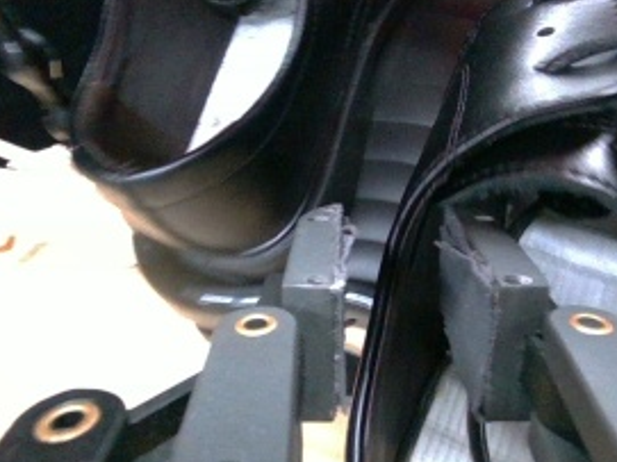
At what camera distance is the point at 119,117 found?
0.598 ft

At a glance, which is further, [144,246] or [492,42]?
[144,246]

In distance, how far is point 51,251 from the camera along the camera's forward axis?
0.404 metres

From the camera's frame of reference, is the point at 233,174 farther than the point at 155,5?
No

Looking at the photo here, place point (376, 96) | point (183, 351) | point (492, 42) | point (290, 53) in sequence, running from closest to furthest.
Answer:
point (492, 42) < point (290, 53) < point (376, 96) < point (183, 351)

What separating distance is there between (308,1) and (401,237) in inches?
3.20

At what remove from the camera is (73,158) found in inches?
6.06

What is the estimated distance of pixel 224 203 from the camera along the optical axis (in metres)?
0.163

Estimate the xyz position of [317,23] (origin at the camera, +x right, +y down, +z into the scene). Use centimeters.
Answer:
(0.3, -6.3, 14.9)

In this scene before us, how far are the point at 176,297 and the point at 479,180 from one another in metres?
0.165

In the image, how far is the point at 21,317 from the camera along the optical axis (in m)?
0.370

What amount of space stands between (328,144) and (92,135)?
79mm

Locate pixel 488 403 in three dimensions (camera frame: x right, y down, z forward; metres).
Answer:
(0.030, 0.029, 0.082)

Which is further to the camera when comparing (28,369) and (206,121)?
(28,369)

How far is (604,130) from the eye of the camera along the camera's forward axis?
0.078 meters

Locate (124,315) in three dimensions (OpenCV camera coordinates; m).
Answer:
(-0.126, 0.058, 0.354)

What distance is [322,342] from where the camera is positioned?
0.273ft

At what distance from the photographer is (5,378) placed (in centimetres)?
34.1

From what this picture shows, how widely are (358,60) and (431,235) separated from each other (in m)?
0.102

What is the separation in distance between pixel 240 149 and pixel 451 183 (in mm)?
74

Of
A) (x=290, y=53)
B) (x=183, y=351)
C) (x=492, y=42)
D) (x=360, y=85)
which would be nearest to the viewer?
(x=492, y=42)

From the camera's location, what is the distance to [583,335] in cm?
6.6
